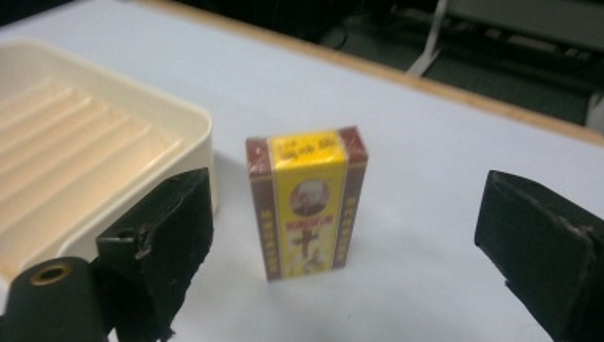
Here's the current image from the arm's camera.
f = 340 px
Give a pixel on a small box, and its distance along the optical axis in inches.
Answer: (308, 200), 7.3 in
